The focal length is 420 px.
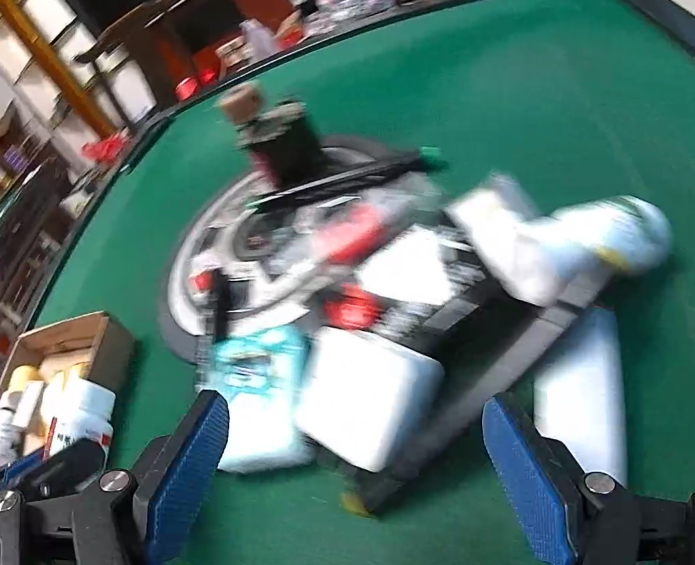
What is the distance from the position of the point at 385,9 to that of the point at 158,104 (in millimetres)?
1080

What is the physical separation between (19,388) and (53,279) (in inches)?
9.96

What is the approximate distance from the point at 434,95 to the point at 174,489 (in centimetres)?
36.4

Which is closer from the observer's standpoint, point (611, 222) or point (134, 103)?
point (611, 222)

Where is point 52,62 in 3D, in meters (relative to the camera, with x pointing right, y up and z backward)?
(-2.012, 1.493, -2.025)

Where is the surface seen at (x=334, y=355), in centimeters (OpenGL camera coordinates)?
(-0.5, -3.2, -18.0)

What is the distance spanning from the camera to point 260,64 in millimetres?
620

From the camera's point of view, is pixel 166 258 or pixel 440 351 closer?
pixel 440 351

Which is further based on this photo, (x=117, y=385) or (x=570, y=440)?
(x=117, y=385)

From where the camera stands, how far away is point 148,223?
44.4 cm

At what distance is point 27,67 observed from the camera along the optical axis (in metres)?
2.010

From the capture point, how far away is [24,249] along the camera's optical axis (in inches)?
56.24

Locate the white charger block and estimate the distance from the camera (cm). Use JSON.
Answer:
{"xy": [368, 400], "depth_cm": 16.5}

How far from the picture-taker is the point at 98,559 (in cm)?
5.0

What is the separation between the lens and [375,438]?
0.525 ft

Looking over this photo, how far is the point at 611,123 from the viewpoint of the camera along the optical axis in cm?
23.9

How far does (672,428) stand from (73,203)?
11.090 ft

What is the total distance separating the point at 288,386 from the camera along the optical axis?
20.4 centimetres
